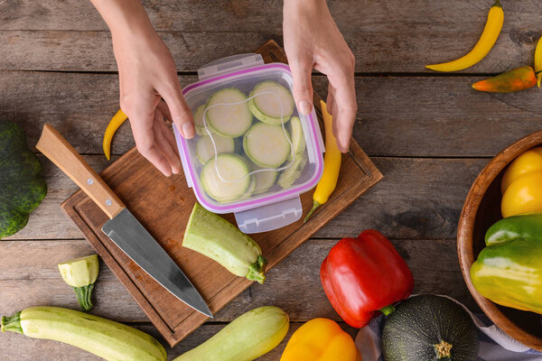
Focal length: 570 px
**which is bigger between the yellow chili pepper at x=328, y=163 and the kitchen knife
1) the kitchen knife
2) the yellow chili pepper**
1

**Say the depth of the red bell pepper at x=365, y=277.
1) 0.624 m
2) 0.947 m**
1

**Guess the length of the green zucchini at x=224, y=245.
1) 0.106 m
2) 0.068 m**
1

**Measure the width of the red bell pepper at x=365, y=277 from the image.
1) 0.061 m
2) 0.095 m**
2

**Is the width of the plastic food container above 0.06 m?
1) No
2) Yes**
2

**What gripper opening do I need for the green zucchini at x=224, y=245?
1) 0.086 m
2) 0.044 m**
2

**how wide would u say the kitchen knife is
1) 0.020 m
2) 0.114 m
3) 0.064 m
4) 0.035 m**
4

